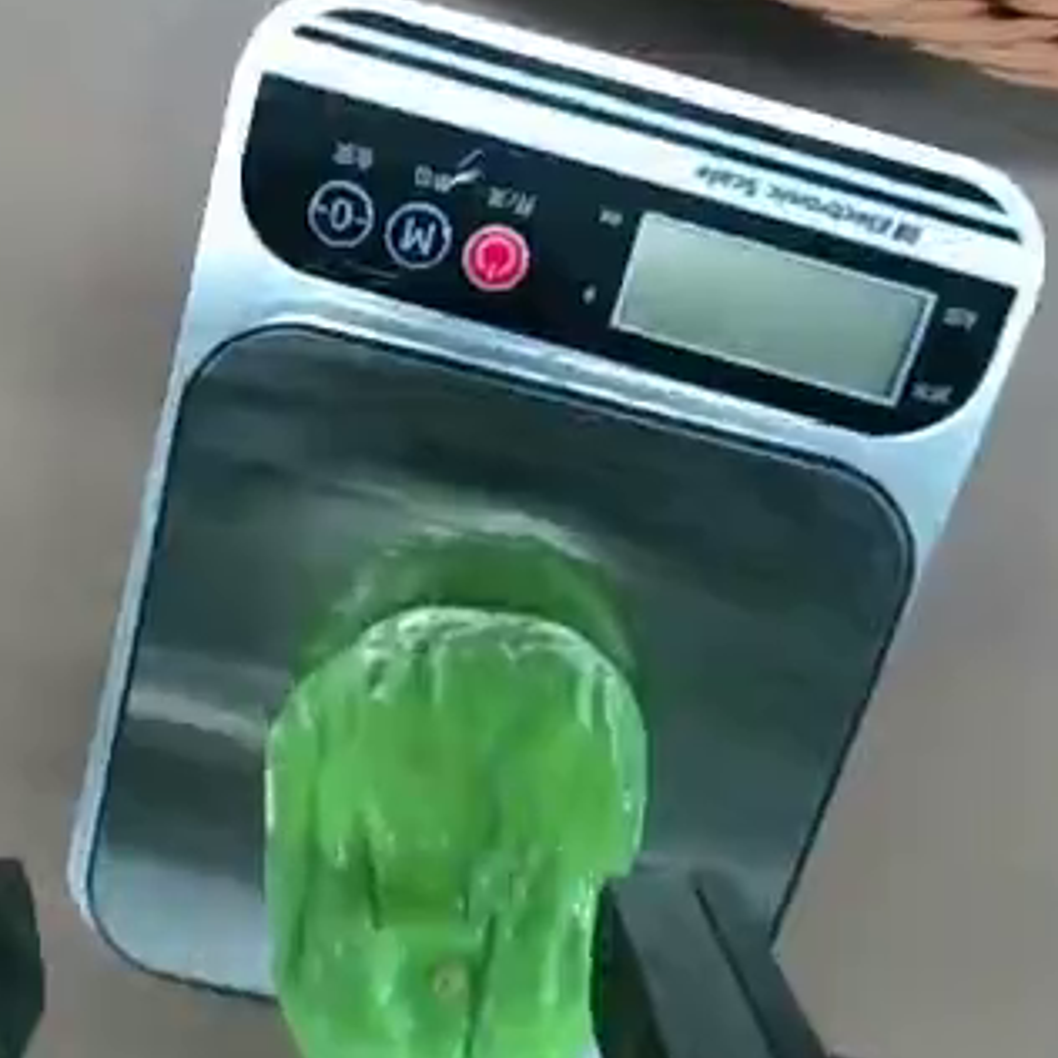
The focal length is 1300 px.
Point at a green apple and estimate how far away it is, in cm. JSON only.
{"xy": [453, 858], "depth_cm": 18.5}
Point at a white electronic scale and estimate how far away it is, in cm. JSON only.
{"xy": [587, 390], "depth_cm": 23.9}
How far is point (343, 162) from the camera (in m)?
0.231
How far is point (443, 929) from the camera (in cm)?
18.2
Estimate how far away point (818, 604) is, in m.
0.243
